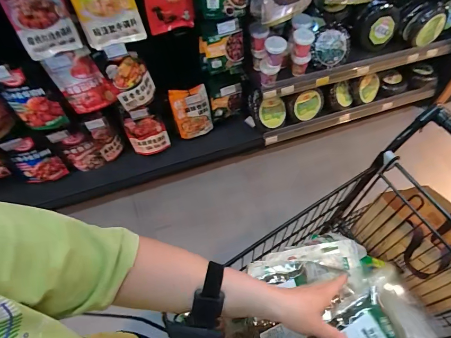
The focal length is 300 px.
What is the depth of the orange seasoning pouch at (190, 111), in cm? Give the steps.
Opposite edges: (185, 89), (197, 138)
Physical size ≈ 24.5 cm
Size in pixels = √((197 - 185)² + (138 - 89)²) = 50 px
Depth = focal length · physical size / size in pixels = 300 · 24.5 / 50 = 147.0 cm
